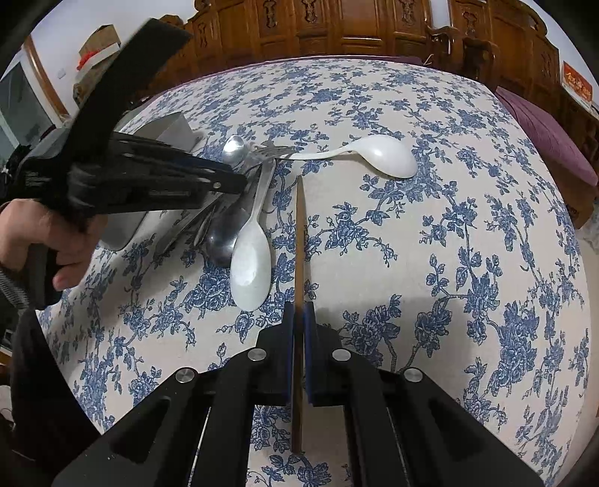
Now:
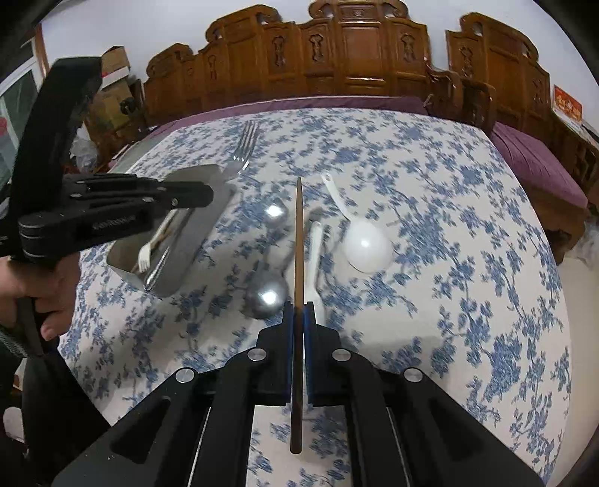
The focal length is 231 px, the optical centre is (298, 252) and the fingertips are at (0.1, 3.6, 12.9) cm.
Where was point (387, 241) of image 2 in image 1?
[361, 174]
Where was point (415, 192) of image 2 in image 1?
[402, 127]
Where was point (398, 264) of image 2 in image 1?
[373, 199]
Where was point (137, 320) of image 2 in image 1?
[95, 277]
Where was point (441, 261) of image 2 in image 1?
[433, 200]
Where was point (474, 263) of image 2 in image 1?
[477, 206]
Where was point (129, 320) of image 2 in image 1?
[89, 279]
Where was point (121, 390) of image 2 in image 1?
[77, 352]
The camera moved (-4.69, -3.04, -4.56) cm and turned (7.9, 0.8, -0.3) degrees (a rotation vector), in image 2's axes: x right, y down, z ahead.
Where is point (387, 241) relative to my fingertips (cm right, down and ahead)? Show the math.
In image 1: (361, 174)
Lens distortion: too large to triangulate
Estimated depth ≈ 24.8 cm
Right of the camera ≈ 10.1 cm
Down from the camera ≈ -1.3 cm
Offset = (right, down, depth) - fingertips = (10.1, -1.3, 24.8) - (0.1, 3.6, 12.9) = (10.0, -4.9, 11.9) cm
Between the fingers? no
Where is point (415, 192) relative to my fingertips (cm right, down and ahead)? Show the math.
In image 1: (402, 127)
Lens distortion: too large to triangulate
Estimated depth ≈ 29.5 cm
Right of the camera ≈ 16.9 cm
Down from the camera ≈ -8.7 cm
Offset = (right, down, depth) - fingertips = (16.9, -8.7, 29.5) - (0.1, 3.6, 12.9) = (16.8, -12.3, 16.6) cm
Between the fingers? no
